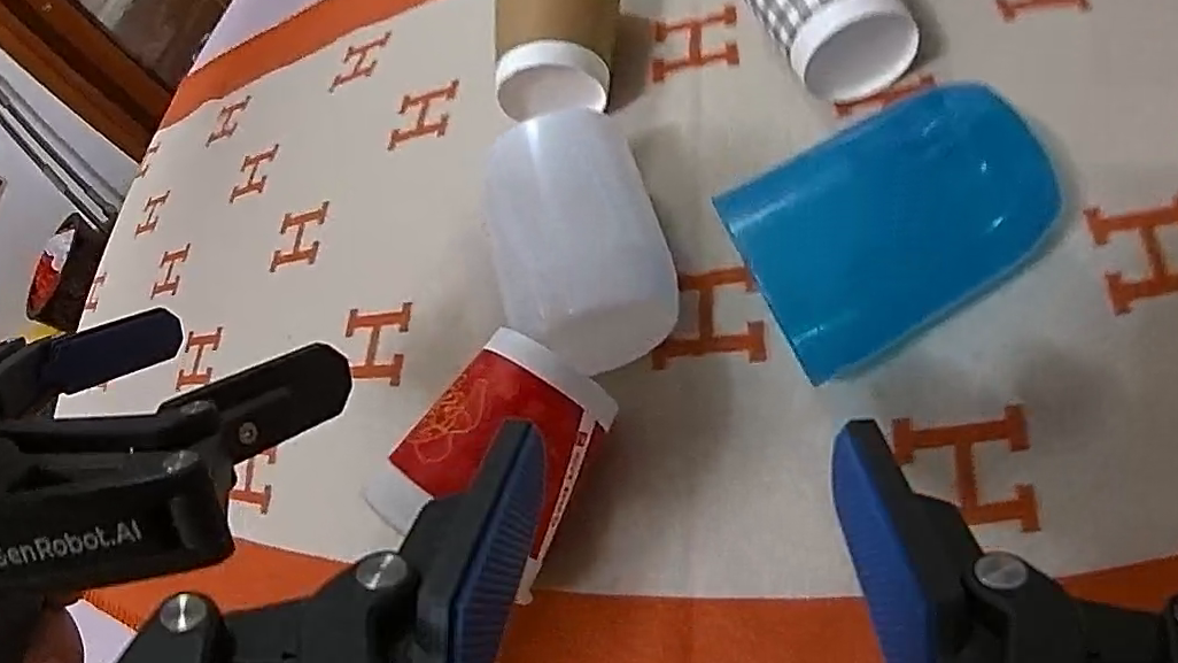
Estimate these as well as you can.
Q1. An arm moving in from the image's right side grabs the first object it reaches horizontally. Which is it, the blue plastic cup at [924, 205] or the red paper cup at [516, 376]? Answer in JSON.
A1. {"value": "the blue plastic cup"}

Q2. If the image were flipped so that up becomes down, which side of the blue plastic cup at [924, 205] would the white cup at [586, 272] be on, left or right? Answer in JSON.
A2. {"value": "left"}

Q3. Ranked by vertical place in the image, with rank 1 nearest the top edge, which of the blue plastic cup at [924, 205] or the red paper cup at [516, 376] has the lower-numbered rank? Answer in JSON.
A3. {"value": "the blue plastic cup"}

